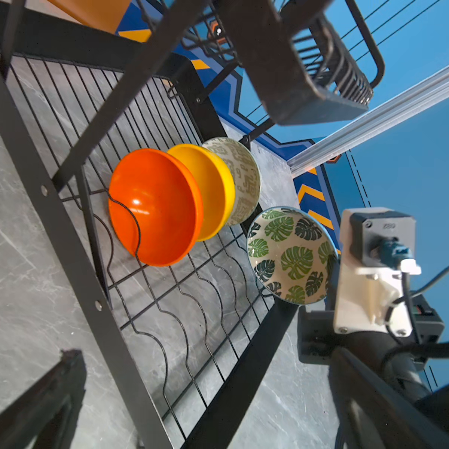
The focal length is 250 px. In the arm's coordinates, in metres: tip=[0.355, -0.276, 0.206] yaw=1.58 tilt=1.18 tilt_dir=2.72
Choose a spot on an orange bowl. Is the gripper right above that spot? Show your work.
Orange bowl: at (155, 205)
Spot straight below the gripper: (51, 371)
Offset right in the picture ~ 0.046 m
Offset up in the picture ~ 0.150 m
Picture right, in the arm's axes = (cos(yaw), sin(yaw)) = (cos(1.58), sin(1.58)) = (-0.009, 1.000)
Picture up, in the arm's axes = (-sin(yaw), cos(yaw)) = (-1.000, -0.009)
Move = offset right * picture right + offset up * picture up = 0.046 * (-0.009, 1.000) + 0.150 * (-1.000, -0.009) = (-0.150, 0.045) m
New position = tip + move = (0.355, -0.276) + (-0.150, 0.045) = (0.205, -0.231) m
Distance to move = sqrt((-0.150)**2 + 0.045**2) = 0.157 m
Lined up (within 0.02 m)? 0.157 >= 0.02, so no
